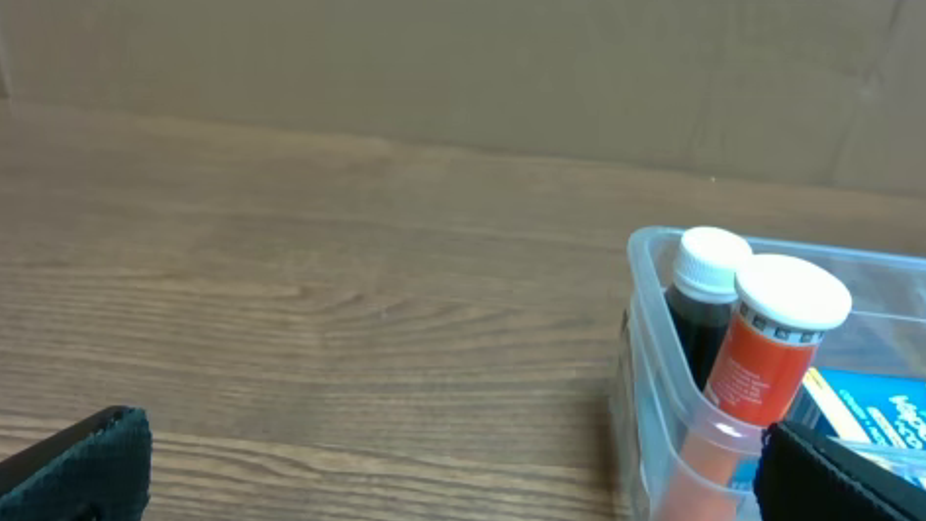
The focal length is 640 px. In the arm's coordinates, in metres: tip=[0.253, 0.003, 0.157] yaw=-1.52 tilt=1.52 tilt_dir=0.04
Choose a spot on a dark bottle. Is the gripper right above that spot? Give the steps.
Dark bottle: at (699, 296)
Going straight down, the gripper lands: below the image
Offset right in the image ≈ 0.113 m
Offset up in the image ≈ 0.148 m
Image right, in the arm's axes = (cos(yaw), sin(yaw)) = (cos(-1.52), sin(-1.52)) = (0.051, -0.999)
Image up, in the arm's axes = (-sin(yaw), cos(yaw)) = (0.999, 0.051)
Move = offset right · image right + offset up · image up = 0.113 · (0.051, -0.999) + 0.148 · (0.999, 0.051) = (0.154, -0.105) m
Target = tip + move = (0.253, 0.003) + (0.154, -0.105) = (0.407, -0.102) m
Length of the move = √(0.154² + (-0.105)²) = 0.186 m
Lined up (within 0.02 m)? 0.186 ≥ 0.02, so no
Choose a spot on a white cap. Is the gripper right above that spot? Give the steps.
White cap: at (713, 253)
Going straight down, the gripper lands: below the image
Offset right in the image ≈ 0.115 m
Offset up in the image ≈ 0.155 m
Image right, in the arm's axes = (cos(yaw), sin(yaw)) = (cos(-1.52), sin(-1.52)) = (0.051, -0.999)
Image up, in the arm's axes = (-sin(yaw), cos(yaw)) = (0.999, 0.051)
Move = offset right · image right + offset up · image up = 0.115 · (0.051, -0.999) + 0.155 · (0.999, 0.051) = (0.161, -0.107) m
Target = tip + move = (0.253, 0.003) + (0.161, -0.107) = (0.414, -0.104) m
Length of the move = √(0.161² + (-0.107)²) = 0.193 m
Lined up (within 0.02 m)? 0.193 ≥ 0.02, so no
